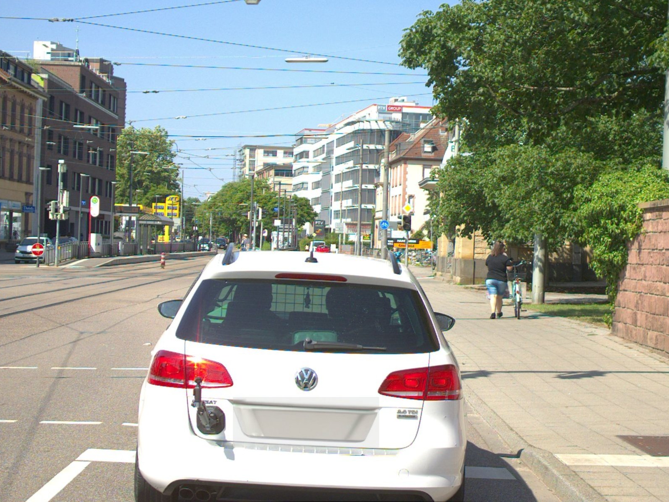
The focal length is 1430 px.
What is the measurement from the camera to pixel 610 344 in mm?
20585

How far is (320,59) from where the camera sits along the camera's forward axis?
57.2m

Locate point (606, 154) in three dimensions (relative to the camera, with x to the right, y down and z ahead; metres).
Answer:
(7.13, -2.52, 37.54)

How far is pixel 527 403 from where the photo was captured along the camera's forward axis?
14064 millimetres

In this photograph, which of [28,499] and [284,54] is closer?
[28,499]

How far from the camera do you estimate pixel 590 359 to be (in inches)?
733

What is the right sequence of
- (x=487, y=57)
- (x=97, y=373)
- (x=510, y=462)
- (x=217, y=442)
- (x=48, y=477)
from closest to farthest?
1. (x=217, y=442)
2. (x=48, y=477)
3. (x=510, y=462)
4. (x=97, y=373)
5. (x=487, y=57)

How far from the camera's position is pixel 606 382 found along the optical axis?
53.0ft

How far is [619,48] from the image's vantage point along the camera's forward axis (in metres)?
26.8

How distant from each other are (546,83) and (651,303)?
8893 mm

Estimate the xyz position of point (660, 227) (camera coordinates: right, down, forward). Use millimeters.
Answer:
(4542, -325, 19915)

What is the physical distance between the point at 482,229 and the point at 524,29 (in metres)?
27.7

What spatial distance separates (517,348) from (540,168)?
63.6 feet

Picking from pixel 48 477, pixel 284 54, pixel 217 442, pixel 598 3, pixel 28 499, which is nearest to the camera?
pixel 217 442

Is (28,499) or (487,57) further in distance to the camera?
(487,57)

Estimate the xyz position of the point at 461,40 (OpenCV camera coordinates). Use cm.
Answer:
(239, -392, 2686)

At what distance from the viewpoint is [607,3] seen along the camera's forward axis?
76.1 ft

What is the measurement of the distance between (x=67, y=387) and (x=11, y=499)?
5.81 metres

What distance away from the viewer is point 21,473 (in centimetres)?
902

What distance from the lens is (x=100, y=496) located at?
27.2 ft

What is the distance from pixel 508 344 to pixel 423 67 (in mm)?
7712

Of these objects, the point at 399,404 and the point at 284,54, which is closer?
the point at 399,404

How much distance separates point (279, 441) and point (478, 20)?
19.2 meters
